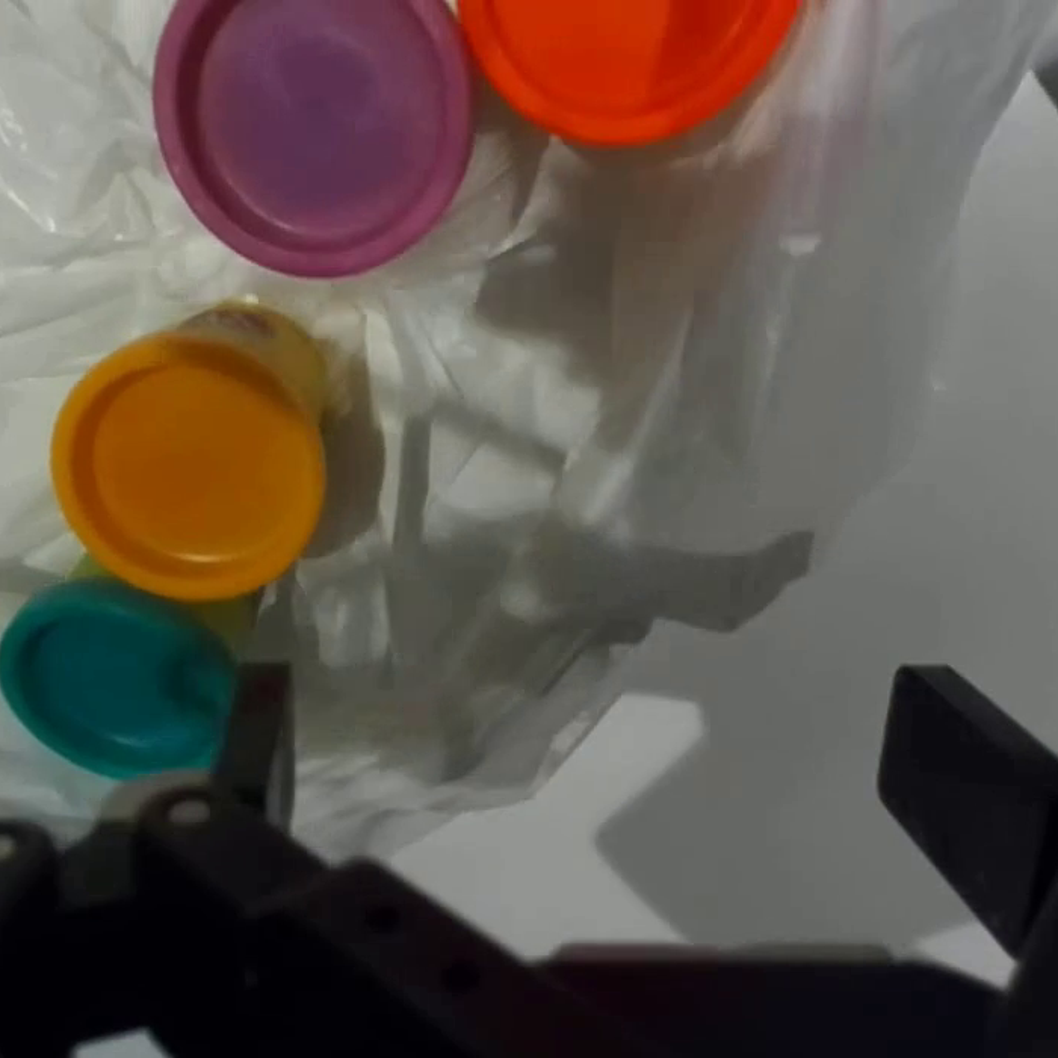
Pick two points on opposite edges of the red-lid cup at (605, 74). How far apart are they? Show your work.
Physical size ≈ 4.1 cm
Endpoints: (484, 74), (764, 74)
Size in the image = 764 - 484 = 280 px
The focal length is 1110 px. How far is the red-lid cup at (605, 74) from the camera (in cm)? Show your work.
Distance from the camera = focal length · physical size / size in the image = 1110 · 4.1 / 280 = 16.3 cm
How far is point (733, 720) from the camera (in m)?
0.282
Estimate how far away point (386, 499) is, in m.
0.247
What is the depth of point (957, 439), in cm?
24.3
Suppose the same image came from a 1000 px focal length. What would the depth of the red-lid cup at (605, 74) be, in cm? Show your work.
Distance from the camera = focal length · physical size / size in the image = 1000 · 4.1 / 280 = 14.6 cm
